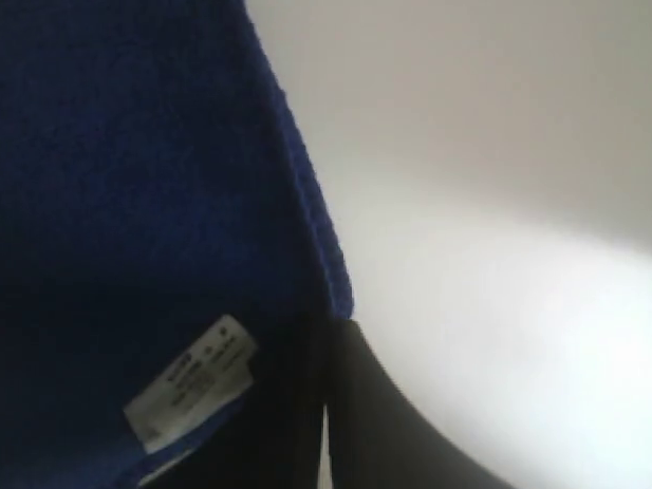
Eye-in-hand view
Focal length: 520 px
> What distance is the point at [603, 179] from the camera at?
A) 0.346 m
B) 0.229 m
B) 0.229 m
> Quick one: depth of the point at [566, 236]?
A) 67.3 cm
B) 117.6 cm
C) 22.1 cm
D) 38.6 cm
C) 22.1 cm
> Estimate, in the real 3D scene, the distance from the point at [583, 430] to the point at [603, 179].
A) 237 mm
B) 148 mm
B) 148 mm
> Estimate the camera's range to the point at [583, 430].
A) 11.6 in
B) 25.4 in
A) 11.6 in
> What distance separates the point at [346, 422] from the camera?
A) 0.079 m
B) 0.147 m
A) 0.079 m
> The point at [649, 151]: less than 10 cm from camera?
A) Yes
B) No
B) No
